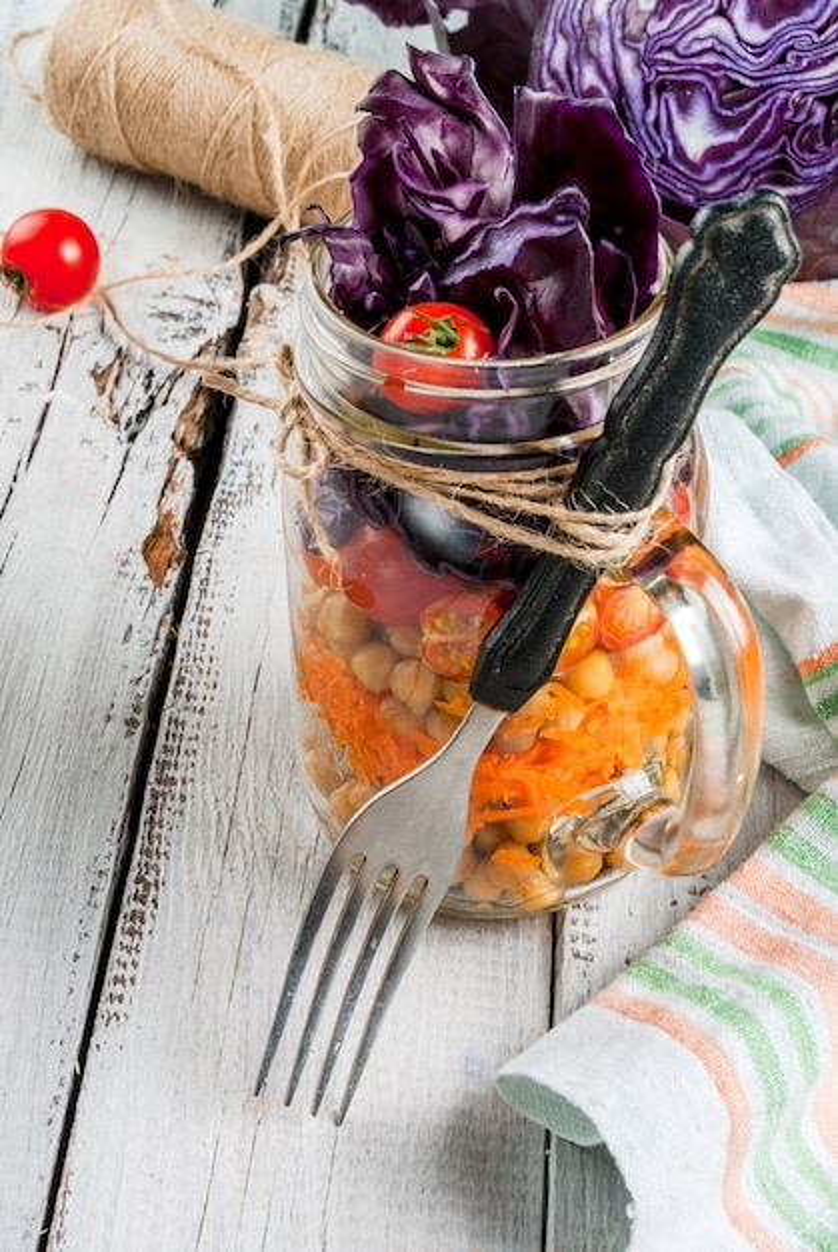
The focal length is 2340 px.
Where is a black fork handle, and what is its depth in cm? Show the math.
Location: (647, 419)
Opposite edges: (491, 703), (775, 195)
Size in the image = √((775 − 491)² + (703 − 195)²) = 582 px
True size ≈ 9.7 cm
Depth = focal length × true size / size in the image = 2340 × 9.7 / 582 = 39.0 cm
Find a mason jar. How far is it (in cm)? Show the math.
Location: (459, 565)
Opposite edges: (315, 253), (663, 871)
Size in the image = √((663 − 315)² + (871 − 253)²) = 709 px
True size ≈ 13.5 cm
Depth = focal length × true size / size in the image = 2340 × 13.5 / 709 = 44.6 cm
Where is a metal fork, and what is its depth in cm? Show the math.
Location: (529, 641)
Opposite edges: (257, 1089), (769, 193)
Size in the image = √((769 − 257)² + (1089 − 193)²) = 1032 px
True size ≈ 18.5 cm
Depth = focal length × true size / size in the image = 2340 × 18.5 / 1032 = 41.9 cm
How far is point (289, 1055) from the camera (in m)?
0.476
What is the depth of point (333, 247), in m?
0.425
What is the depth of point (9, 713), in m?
0.541
